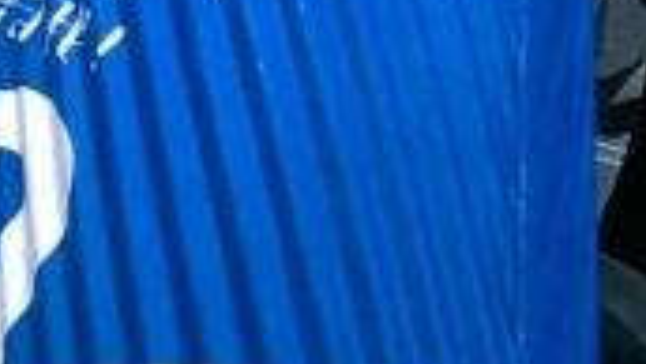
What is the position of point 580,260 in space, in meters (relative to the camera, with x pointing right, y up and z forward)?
(0.020, -0.006, 0.070)

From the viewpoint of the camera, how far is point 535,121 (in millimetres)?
67

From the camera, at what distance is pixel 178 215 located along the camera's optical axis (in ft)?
0.198

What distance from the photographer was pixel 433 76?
0.211 feet

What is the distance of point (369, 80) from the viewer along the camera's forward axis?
2.48 inches

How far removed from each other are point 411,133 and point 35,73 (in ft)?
0.097

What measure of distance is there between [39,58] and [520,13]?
0.037 m

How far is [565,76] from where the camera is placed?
2.78 inches

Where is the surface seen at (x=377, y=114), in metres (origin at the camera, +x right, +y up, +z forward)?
(0.004, 0.005, 0.063)

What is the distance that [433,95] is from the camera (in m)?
0.064

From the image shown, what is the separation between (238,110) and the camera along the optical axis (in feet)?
0.202

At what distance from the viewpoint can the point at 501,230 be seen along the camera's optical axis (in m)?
0.064

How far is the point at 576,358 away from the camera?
6.8cm

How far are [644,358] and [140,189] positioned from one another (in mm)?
50

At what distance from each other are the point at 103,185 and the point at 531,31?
1.38 inches

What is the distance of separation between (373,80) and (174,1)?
1.6cm

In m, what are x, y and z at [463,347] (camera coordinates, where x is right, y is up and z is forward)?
(0.010, -0.012, 0.062)
